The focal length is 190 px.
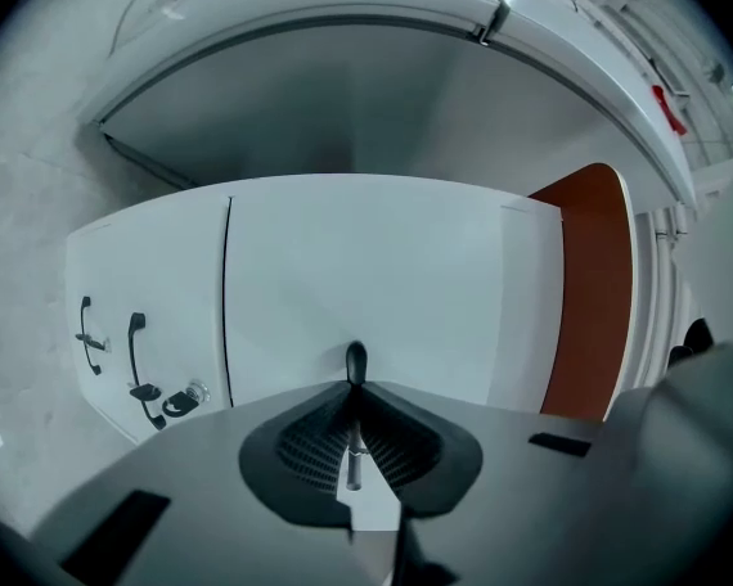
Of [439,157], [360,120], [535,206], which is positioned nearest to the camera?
[535,206]

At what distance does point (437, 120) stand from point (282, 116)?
28.1cm

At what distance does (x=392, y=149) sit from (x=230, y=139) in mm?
362

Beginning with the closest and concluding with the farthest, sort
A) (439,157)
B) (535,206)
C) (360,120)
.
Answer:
(535,206), (360,120), (439,157)

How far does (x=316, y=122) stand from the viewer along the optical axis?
0.938 feet

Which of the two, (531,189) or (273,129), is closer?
(273,129)

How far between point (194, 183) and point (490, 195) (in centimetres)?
80.2

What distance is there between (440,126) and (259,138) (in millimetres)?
370

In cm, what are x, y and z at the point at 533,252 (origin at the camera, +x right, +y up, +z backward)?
(13.0, 3.0, -12.4)

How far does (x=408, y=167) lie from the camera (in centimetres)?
44.6

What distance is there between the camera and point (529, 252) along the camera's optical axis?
12.4cm

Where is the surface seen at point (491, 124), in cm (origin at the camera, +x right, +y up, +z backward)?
(22.7, 29.9, -24.5)

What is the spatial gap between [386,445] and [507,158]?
1.792ft

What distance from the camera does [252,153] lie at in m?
0.366

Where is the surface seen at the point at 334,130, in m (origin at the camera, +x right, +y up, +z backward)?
(-0.060, 0.320, -0.311)

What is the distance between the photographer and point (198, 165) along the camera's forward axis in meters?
0.373

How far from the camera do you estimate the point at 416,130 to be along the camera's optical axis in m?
0.300

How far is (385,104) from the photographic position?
0.241 m

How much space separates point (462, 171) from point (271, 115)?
457mm

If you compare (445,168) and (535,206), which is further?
(445,168)

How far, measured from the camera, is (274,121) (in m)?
0.270

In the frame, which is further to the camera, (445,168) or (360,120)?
(445,168)

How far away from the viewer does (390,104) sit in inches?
9.44
